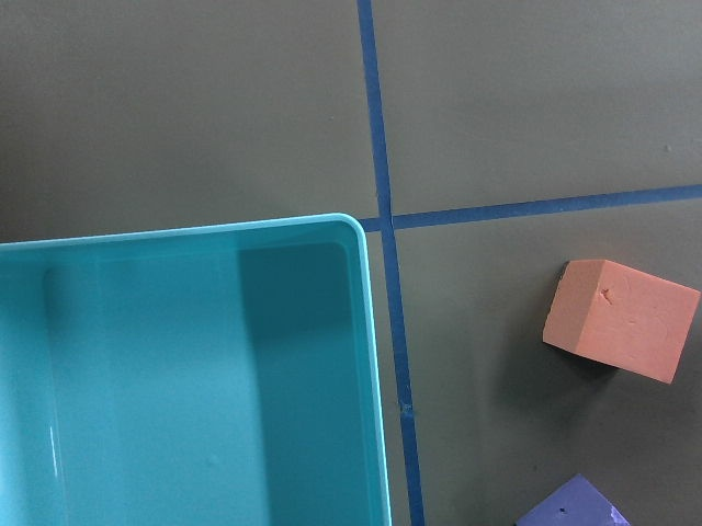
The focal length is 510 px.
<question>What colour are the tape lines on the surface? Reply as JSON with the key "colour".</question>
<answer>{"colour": "blue"}</answer>
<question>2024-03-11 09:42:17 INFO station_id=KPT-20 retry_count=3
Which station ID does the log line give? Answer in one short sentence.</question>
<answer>The station ID is KPT-20.</answer>
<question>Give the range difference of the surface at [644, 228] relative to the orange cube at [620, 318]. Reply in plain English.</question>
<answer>Measured from the camera, the surface at [644, 228] sits behind the orange cube at [620, 318] by 5.7 cm.</answer>
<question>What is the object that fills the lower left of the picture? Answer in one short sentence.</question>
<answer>It is an empty tray or bin with rounded corners.</answer>
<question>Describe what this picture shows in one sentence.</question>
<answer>An empty teal tray sits on a grey surface marked with crossing blue tape lines, with an orange-pink block and part of a purple block to its right.</answer>
